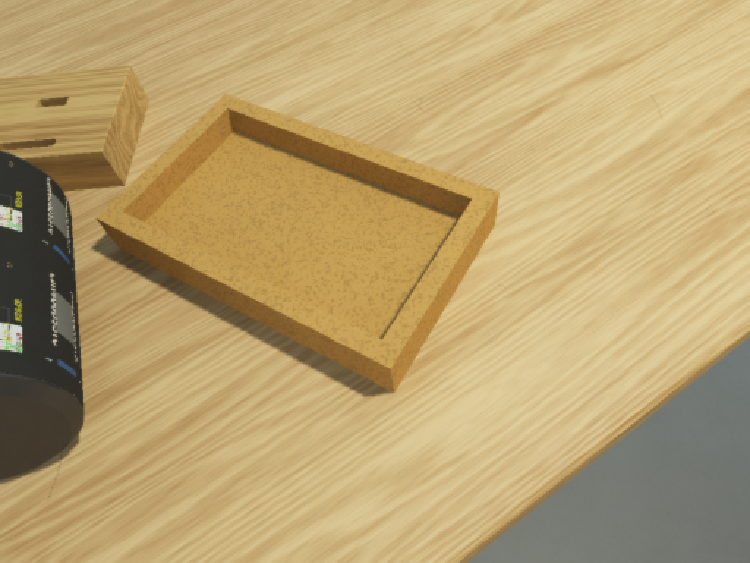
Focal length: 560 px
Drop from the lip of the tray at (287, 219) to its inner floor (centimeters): 1.4 cm
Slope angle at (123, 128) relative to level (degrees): 90°
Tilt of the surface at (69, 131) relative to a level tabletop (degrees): 0°
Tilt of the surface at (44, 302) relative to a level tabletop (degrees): 73°
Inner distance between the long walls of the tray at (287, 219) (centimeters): 7.5 cm
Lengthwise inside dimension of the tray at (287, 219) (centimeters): 13.4 cm
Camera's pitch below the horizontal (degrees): 56°
